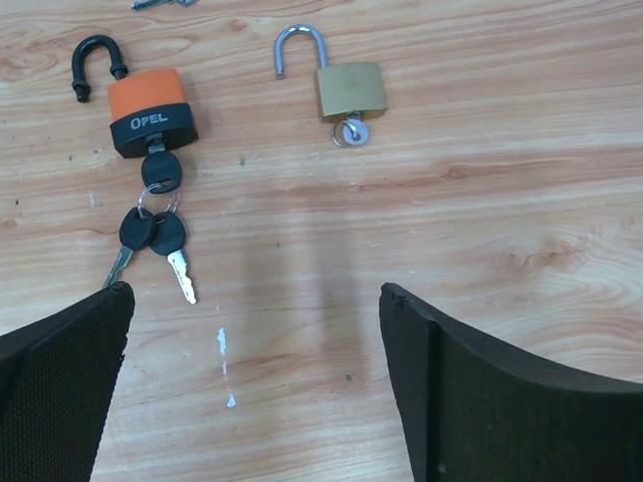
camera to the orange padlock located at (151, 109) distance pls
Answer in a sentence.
It's about 237 millimeters away.

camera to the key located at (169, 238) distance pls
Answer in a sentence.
It's about 242 millimeters away.

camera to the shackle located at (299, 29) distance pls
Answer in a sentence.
It's about 265 millimeters away.

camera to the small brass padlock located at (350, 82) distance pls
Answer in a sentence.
It's about 250 millimeters away.

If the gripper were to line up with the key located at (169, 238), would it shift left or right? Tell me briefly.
Easy: left.

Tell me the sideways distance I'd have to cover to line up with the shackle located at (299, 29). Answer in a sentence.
It comes to 22 millimeters to the right.

